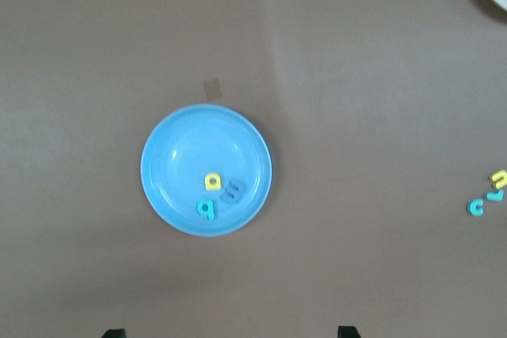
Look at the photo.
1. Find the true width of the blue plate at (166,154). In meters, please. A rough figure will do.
The estimated width of the blue plate at (166,154) is 0.20 meters.
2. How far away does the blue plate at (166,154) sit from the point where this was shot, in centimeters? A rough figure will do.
Looking through the camera, the blue plate at (166,154) is about 55 centimeters away.
